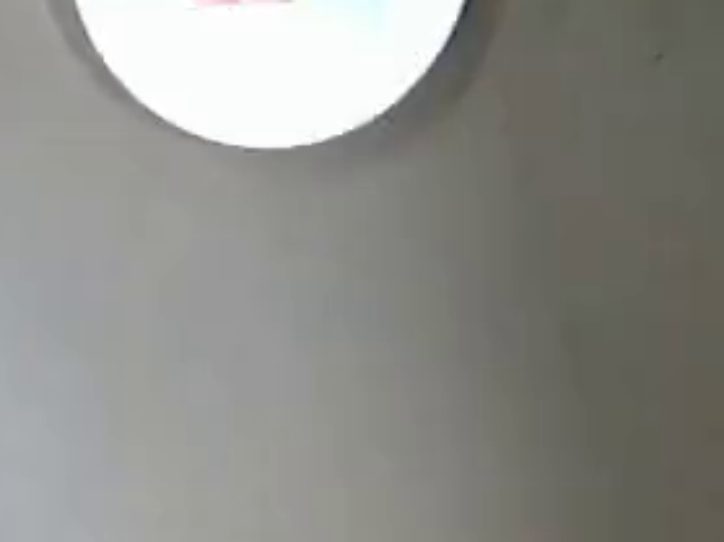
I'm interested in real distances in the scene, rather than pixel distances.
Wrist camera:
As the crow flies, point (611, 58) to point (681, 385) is 171 millimetres.
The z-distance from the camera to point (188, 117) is 478 millimetres.
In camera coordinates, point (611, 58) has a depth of 510 millimetres.
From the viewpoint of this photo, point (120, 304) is 505 millimetres away.
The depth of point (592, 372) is 536 millimetres.
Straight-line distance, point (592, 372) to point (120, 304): 246 millimetres.
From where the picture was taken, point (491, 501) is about 542 millimetres away.
